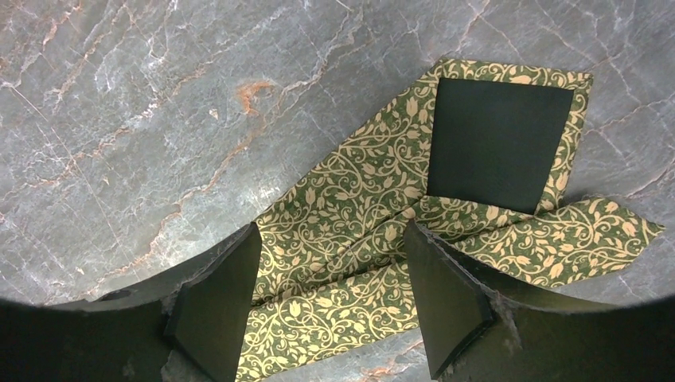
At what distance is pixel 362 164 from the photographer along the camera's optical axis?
15.1 cm

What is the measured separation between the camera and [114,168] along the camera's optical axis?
0.18 metres

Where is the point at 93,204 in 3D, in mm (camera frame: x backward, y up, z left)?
(-184, -7, 131)

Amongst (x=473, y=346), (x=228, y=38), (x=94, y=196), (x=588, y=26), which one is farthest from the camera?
(x=94, y=196)

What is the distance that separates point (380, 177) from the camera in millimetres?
150

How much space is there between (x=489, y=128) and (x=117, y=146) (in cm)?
17.8

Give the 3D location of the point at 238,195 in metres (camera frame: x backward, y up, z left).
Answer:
(-0.168, -0.002, 0.047)

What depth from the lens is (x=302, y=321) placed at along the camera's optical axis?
16.1 centimetres

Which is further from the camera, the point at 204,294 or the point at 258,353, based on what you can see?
the point at 258,353

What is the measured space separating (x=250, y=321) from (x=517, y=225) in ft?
0.42

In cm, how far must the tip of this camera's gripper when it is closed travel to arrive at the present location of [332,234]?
0.9

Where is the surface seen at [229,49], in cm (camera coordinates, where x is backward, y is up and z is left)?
(-15.7, 6.5, 4.8)

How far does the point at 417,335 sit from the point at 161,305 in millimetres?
130

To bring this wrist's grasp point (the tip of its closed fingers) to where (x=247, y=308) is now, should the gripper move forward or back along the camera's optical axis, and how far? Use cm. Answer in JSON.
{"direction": "back", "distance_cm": 2.2}

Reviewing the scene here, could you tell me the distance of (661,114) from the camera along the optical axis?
0.13 meters

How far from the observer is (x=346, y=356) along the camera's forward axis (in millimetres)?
172

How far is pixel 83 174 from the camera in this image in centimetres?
18.2

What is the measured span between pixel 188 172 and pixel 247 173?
32 mm

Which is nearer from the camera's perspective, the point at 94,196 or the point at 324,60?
the point at 324,60

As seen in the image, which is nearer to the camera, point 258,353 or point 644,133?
point 644,133

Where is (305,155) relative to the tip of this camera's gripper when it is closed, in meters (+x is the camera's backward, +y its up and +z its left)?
(-0.009, 0.034, 0.012)

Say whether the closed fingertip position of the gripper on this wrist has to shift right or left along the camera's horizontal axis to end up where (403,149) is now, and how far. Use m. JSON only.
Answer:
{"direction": "right", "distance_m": 0.031}

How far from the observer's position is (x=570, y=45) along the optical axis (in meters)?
0.13

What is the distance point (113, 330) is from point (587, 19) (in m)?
0.17

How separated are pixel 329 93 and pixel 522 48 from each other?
8.0 cm

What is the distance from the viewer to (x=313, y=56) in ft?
0.49

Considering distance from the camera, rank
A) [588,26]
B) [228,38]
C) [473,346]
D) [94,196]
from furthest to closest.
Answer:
[94,196], [228,38], [588,26], [473,346]
